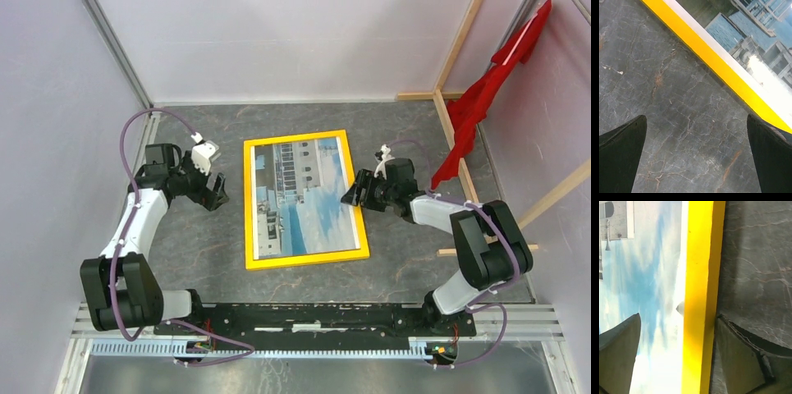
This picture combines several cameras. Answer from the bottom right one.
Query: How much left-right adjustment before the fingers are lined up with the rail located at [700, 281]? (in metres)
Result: From here, 0.019m to the right.
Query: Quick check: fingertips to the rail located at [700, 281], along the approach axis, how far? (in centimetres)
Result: Roughly 1.8cm ahead of the tips.
